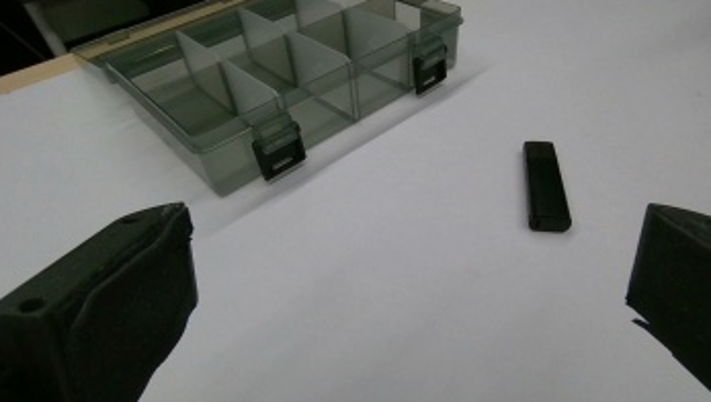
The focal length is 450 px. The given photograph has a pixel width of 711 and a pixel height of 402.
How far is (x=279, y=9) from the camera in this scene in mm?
352

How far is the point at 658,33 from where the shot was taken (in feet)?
1.08

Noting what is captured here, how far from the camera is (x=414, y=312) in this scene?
0.18 metres

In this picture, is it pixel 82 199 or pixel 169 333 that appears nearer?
pixel 169 333

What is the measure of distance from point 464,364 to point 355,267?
0.06m

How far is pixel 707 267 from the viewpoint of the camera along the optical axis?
0.214 ft

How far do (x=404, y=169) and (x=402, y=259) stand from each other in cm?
6.4

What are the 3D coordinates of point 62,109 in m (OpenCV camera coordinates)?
(-0.210, -0.065, 0.333)

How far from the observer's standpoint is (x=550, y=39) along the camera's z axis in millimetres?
339

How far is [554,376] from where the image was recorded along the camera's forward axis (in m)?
0.15

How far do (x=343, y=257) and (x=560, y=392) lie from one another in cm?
10.3

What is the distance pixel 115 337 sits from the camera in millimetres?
69

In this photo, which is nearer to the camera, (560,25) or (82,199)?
(82,199)

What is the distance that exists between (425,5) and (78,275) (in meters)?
0.30

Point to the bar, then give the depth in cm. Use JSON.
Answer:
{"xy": [546, 187], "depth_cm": 21.1}

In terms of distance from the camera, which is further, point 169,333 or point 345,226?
point 345,226

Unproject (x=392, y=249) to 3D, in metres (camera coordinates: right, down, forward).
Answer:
(0.017, 0.022, 0.204)

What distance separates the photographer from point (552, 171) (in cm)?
21.9
